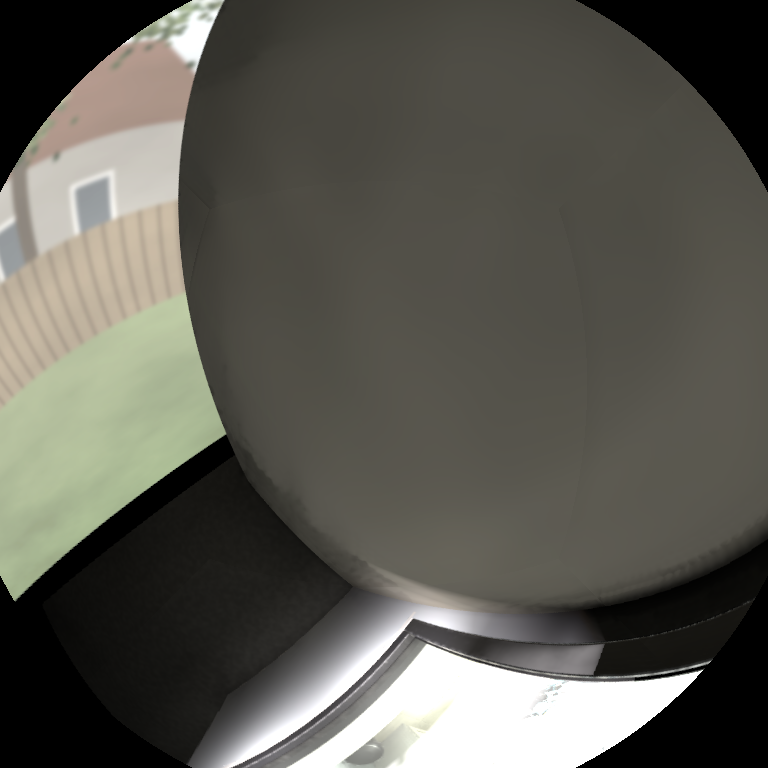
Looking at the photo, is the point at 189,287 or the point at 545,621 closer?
the point at 545,621

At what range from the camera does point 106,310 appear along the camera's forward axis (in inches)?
24.01

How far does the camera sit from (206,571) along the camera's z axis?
1.130 meters

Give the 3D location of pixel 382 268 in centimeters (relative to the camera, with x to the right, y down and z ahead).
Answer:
(-0.1, -8.0, 16.7)

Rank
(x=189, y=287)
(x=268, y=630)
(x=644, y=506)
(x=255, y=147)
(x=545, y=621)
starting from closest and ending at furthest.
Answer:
(x=644, y=506) < (x=255, y=147) < (x=545, y=621) < (x=189, y=287) < (x=268, y=630)

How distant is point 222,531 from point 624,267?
2.106 m

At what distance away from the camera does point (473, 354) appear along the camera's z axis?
6.16 inches

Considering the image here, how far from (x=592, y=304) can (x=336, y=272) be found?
181 millimetres

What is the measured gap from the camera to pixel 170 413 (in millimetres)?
1274

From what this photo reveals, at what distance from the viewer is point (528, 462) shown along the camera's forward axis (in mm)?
165

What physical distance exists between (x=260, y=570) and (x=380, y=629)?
1.143m

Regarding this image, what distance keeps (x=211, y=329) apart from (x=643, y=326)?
26.98 inches

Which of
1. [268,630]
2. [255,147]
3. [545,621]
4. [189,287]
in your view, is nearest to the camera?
[255,147]

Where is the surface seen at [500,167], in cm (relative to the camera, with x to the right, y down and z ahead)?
(5.9, -11.1, 9.0)

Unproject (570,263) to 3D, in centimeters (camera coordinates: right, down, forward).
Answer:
(9.2, -6.0, 9.5)

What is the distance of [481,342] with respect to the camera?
0.149m

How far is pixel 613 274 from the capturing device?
0.270 ft

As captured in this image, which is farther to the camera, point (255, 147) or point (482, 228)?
point (255, 147)

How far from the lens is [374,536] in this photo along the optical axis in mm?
450

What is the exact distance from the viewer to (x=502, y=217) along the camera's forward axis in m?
0.105

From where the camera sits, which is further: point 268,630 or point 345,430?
point 268,630

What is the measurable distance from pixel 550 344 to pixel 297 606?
6.458 feet

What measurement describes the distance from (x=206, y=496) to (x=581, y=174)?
2.201 meters
